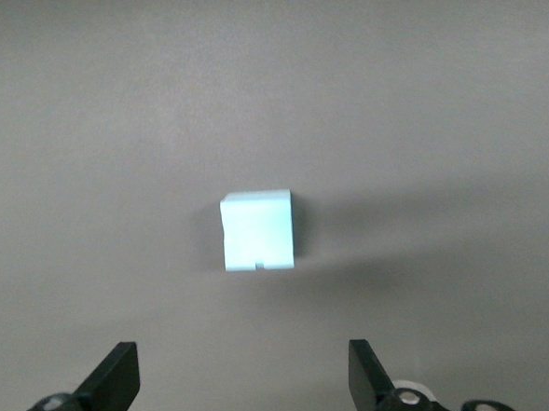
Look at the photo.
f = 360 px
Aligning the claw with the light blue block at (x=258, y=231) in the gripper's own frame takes 0.2cm right and 4.5cm up.
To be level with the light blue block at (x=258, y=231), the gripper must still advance 15.8cm.
